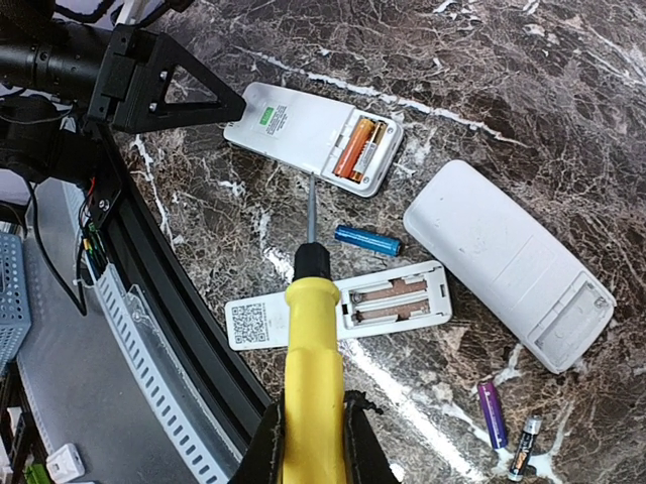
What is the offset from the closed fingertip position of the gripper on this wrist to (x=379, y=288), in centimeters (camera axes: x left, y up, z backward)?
(-3.7, 2.5, -10.2)

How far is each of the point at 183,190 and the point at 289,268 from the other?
13.7cm

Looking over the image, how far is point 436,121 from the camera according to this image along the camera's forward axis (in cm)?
20.9

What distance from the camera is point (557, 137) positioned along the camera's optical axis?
17.2 cm

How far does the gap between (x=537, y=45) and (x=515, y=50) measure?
18 mm

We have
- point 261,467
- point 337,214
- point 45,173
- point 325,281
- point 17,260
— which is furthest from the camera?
point 17,260

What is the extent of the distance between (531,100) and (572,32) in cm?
7.6

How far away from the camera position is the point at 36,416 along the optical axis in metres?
0.42

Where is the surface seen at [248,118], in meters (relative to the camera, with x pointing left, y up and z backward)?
(0.051, 0.097, -0.256)

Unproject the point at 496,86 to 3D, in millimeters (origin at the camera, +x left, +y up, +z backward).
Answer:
(-122, 104, -193)

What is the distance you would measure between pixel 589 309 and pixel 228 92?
0.27m

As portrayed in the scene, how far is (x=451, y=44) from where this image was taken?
0.687ft

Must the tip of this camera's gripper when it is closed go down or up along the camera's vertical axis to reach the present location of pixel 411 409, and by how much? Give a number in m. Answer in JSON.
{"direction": "down", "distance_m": 0.051}

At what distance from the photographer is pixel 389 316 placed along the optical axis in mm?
190

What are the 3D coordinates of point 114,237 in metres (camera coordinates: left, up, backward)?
(0.223, 0.006, -0.344)

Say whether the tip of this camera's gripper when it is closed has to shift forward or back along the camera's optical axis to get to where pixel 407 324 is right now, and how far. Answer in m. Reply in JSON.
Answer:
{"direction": "forward", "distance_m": 0.087}

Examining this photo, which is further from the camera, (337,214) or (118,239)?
(118,239)

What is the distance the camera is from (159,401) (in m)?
0.28

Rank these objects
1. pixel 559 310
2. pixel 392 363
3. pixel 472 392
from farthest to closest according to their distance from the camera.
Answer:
pixel 392 363, pixel 472 392, pixel 559 310

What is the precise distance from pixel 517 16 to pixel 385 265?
0.699ft

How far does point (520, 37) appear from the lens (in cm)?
18.6

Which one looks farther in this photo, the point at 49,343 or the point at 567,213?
the point at 49,343

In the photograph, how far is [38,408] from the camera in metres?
0.41

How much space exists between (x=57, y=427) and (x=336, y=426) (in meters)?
0.55

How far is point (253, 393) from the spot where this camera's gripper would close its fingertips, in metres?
0.17

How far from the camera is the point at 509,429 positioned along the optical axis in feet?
0.53

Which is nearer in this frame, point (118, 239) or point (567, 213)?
point (567, 213)
